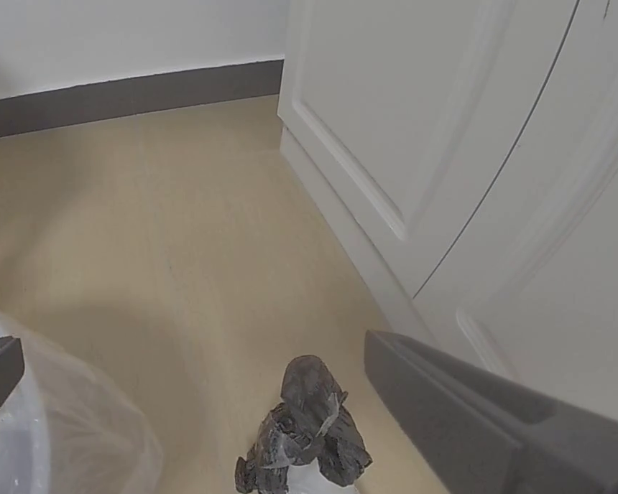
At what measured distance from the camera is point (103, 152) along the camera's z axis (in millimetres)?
627

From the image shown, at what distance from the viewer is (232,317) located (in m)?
0.494

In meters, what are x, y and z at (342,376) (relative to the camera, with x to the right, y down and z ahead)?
(0.046, 0.161, 0.481)

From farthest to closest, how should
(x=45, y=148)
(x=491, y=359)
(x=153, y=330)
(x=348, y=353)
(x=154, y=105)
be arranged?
(x=154, y=105), (x=45, y=148), (x=348, y=353), (x=153, y=330), (x=491, y=359)

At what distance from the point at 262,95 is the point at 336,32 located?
1.494 ft

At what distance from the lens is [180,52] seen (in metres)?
0.665

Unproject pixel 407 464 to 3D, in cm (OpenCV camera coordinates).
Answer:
(12.4, 25.2, 42.9)

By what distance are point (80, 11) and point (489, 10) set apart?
0.653 metres

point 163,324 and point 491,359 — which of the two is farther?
point 163,324

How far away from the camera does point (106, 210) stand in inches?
21.53

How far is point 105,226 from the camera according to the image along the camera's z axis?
0.529 meters

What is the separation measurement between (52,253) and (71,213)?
0.085 meters

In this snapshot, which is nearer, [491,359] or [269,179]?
[491,359]

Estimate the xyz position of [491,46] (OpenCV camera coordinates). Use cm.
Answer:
(15.4, -14.6, 26.7)

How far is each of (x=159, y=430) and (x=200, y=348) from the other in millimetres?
111

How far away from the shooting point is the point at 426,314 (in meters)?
0.439

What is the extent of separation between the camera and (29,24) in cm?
46.0

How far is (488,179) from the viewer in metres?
0.320

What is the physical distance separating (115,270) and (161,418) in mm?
218

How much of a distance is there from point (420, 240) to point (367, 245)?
122mm

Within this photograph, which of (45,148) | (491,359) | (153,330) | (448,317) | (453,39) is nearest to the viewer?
(453,39)

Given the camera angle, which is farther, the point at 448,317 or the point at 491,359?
the point at 448,317

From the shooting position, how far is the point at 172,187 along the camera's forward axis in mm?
611
